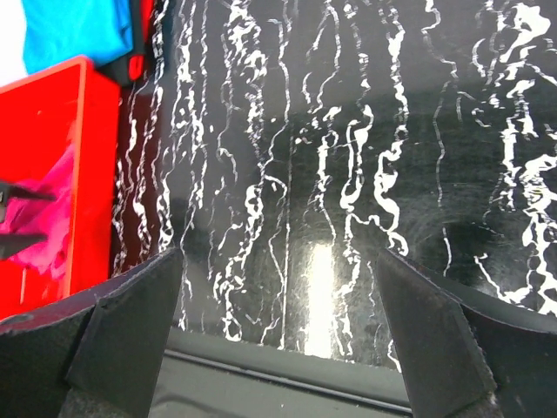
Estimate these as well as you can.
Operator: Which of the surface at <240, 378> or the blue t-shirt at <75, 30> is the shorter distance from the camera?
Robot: the surface at <240, 378>
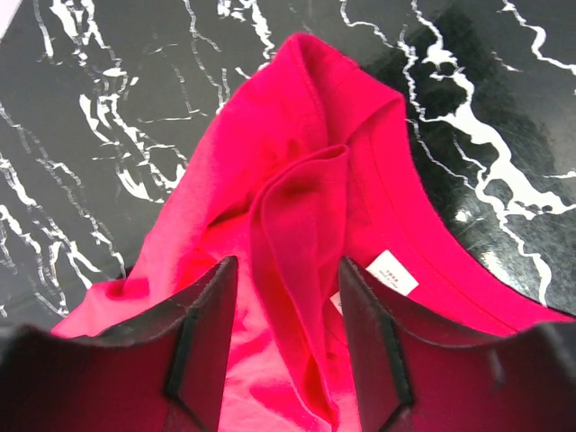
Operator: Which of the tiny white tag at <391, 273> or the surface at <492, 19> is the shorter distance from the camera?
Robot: the surface at <492, 19>
